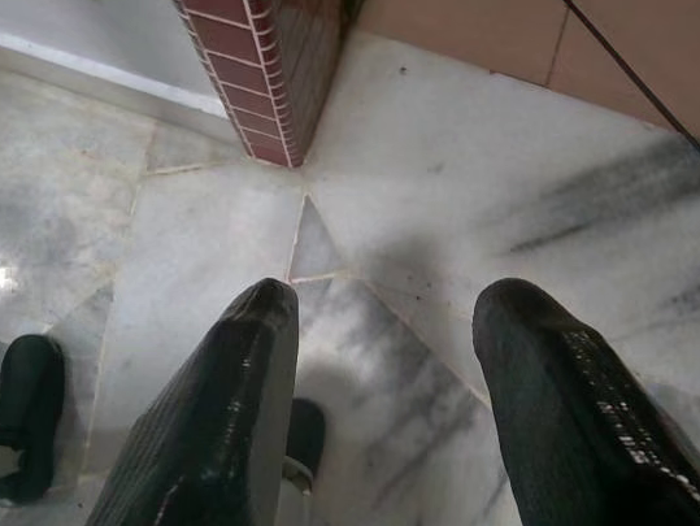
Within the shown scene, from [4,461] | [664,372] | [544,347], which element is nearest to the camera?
[544,347]

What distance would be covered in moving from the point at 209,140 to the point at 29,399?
37.8 cm

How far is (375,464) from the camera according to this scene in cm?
63.5

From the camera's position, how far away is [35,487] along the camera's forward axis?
59.3cm

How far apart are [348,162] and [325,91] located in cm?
9.3

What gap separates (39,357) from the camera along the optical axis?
0.619 metres

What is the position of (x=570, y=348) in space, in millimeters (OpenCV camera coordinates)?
(30, 12, 72)

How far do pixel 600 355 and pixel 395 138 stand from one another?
641 mm

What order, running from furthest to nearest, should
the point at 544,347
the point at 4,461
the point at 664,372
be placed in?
1. the point at 664,372
2. the point at 4,461
3. the point at 544,347

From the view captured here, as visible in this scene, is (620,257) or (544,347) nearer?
(544,347)

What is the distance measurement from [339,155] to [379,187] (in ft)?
0.220

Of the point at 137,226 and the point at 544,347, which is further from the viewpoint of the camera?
the point at 137,226

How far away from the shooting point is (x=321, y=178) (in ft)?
2.222

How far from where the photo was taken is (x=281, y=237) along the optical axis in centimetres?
66.7

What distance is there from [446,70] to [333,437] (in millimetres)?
496

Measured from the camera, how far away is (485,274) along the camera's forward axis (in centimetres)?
66.8

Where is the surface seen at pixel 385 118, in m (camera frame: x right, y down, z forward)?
(0.046, -0.188, 0.691)

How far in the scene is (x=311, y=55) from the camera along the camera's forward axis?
519 millimetres

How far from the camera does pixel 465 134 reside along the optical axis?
69.1 cm

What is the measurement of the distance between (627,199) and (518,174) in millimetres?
146

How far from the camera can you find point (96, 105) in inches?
27.10

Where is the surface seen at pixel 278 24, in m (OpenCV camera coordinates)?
(-0.051, -0.170, 0.377)

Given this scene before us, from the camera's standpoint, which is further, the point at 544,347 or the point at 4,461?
the point at 4,461
